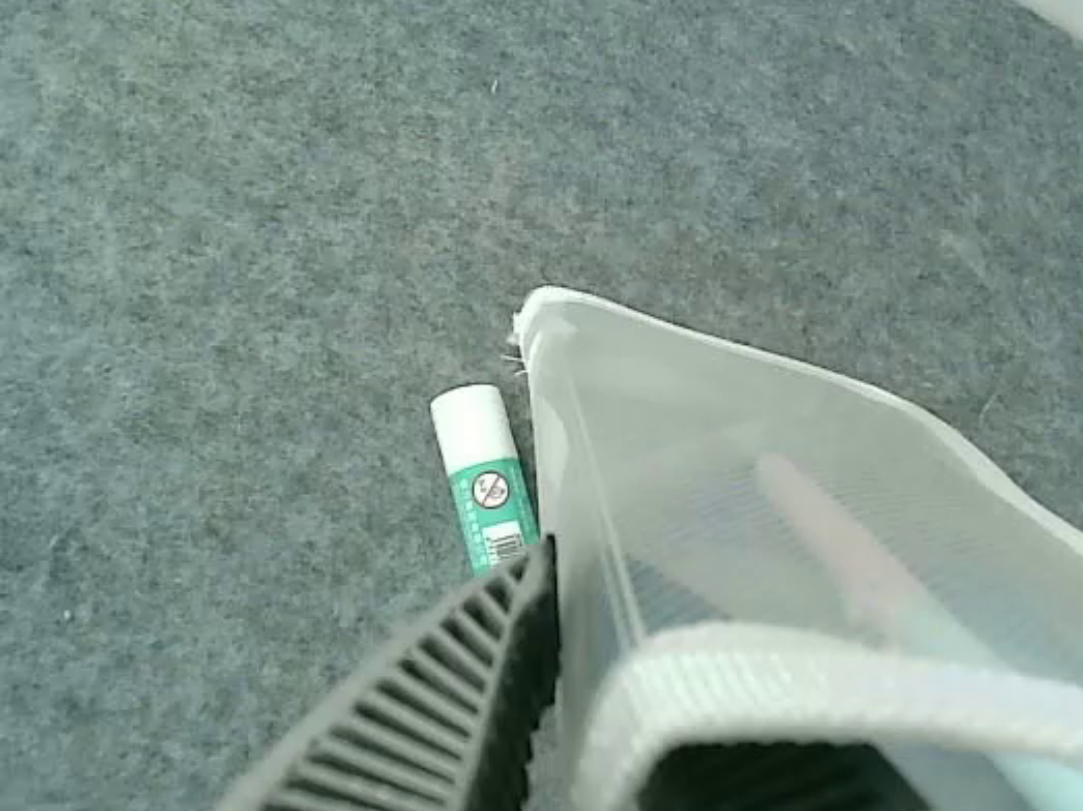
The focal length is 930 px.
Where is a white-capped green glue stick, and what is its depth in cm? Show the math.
Position in the image: (471, 425)
Endpoints: (449, 485), (519, 466)
Span in the image = sqrt((519 - 449)**2 + (485 - 466)**2) = 73 px
True span ~ 2.1 cm
Depth = focal length * true span / span in the image = 930 * 2.1 / 73 = 26.8 cm
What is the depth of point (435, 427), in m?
0.284
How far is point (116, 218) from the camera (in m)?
0.289
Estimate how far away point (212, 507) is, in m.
0.264
